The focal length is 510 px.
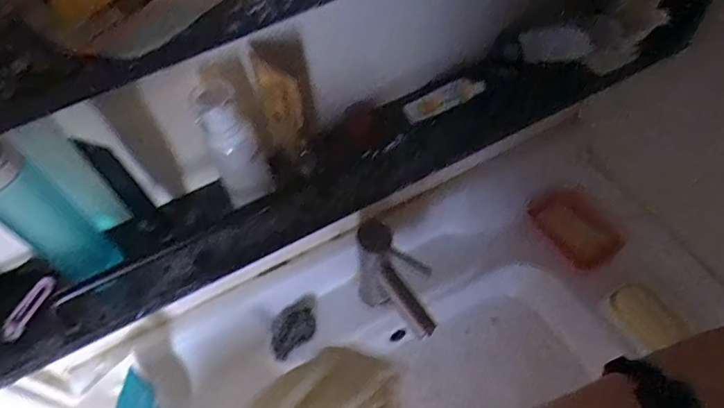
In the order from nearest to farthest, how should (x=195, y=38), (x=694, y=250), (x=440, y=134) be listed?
(x=195, y=38)
(x=440, y=134)
(x=694, y=250)

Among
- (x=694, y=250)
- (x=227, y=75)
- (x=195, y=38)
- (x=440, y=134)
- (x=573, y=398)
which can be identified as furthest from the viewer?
(x=694, y=250)

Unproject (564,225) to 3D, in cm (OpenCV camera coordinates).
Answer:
(30.9, 3.2, 77.6)

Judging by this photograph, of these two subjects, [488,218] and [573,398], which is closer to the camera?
[573,398]

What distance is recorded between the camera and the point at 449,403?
2.391ft

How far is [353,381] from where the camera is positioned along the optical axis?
31.1 centimetres

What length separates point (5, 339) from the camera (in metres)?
0.430

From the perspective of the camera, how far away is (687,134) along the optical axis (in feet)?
1.936

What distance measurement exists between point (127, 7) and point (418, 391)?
2.024 ft

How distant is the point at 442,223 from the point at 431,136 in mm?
259

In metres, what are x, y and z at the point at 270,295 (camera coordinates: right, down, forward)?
(-0.130, 0.130, 0.722)

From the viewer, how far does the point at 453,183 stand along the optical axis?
27.92 inches

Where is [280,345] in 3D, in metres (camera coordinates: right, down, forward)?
(-0.118, 0.205, 0.732)

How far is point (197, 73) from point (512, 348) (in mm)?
615

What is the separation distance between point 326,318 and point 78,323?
1.212ft

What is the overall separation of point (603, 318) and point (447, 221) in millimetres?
279

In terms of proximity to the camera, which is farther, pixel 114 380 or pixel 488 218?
pixel 488 218

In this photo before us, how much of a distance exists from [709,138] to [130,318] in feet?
2.051

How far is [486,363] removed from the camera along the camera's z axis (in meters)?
0.770

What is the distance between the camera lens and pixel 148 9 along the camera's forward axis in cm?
28.9

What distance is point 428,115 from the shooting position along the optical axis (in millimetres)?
543

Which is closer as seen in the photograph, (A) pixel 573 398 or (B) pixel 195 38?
(B) pixel 195 38

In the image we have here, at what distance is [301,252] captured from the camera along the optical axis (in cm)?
70.2
